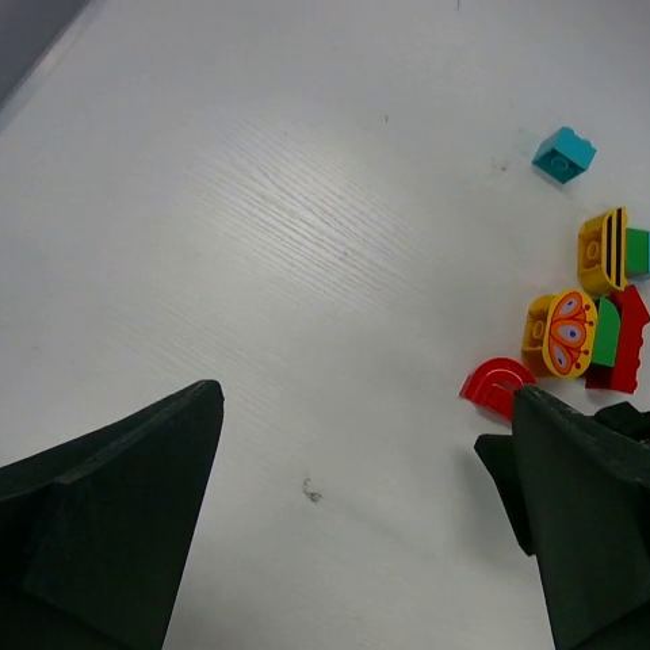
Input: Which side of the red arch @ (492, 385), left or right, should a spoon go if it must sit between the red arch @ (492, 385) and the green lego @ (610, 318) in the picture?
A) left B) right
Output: B)
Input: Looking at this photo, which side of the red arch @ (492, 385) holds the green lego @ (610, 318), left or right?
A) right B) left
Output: A)
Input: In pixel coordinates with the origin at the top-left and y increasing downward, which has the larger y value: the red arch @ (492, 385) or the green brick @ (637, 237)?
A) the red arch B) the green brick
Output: A)
